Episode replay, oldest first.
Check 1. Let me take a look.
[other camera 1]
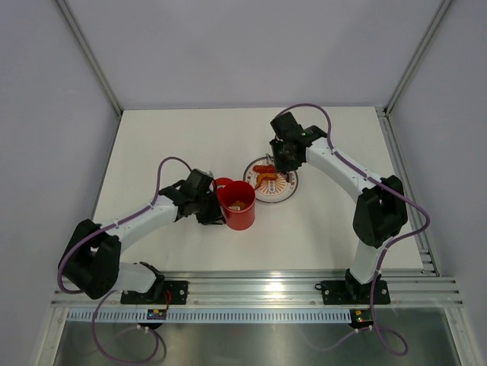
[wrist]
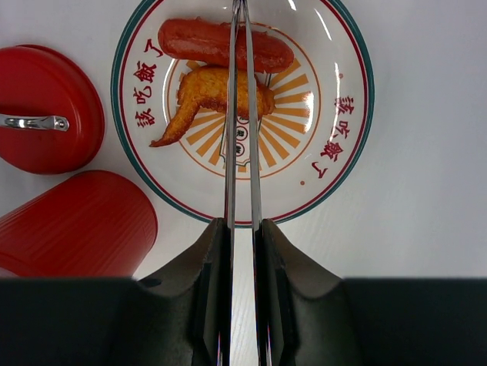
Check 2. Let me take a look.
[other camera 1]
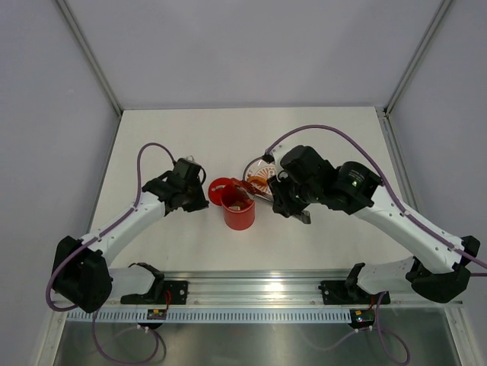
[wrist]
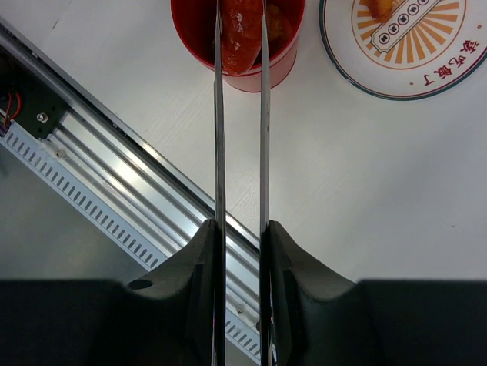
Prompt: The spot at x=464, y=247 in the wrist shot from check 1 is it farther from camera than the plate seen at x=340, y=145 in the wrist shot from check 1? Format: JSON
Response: {"result": true}

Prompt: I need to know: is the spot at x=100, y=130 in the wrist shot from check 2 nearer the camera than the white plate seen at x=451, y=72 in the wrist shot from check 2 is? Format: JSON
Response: {"result": false}

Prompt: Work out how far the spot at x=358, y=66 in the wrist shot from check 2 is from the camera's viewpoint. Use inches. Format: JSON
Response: {"result_in": 14.2}

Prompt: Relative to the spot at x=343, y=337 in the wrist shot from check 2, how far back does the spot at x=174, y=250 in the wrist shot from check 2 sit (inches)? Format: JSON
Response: {"result_in": 16.4}

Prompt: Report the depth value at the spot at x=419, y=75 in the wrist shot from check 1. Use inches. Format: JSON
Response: {"result_in": 9.0}

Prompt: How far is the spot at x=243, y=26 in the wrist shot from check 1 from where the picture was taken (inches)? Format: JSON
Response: {"result_in": 8.2}

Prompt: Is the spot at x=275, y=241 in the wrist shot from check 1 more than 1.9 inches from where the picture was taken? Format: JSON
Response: {"result": true}

